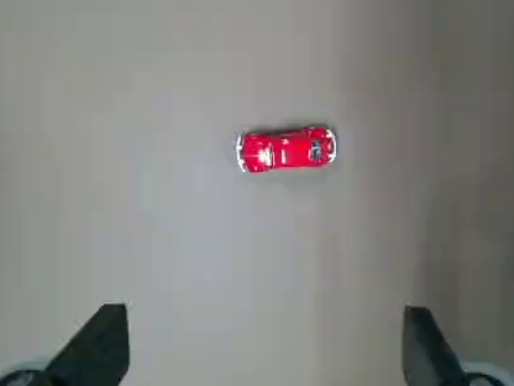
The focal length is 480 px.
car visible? Yes
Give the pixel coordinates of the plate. There isn't a plate in this view.
